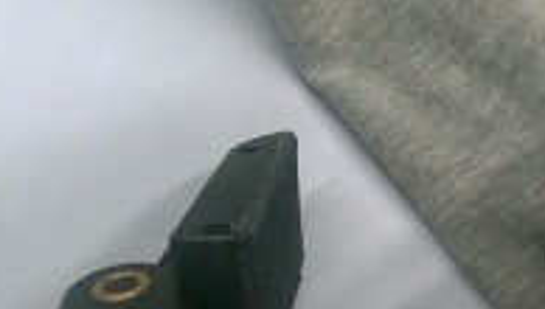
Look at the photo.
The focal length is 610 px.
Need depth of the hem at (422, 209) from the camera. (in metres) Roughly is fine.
0.10 m
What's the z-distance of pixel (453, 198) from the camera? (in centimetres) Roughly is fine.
10 cm
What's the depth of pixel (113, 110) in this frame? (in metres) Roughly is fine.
0.11 m
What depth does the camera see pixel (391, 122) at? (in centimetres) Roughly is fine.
10 cm
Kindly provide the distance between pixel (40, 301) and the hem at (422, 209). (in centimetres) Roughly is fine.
6 cm
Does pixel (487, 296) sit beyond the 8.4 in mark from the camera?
No
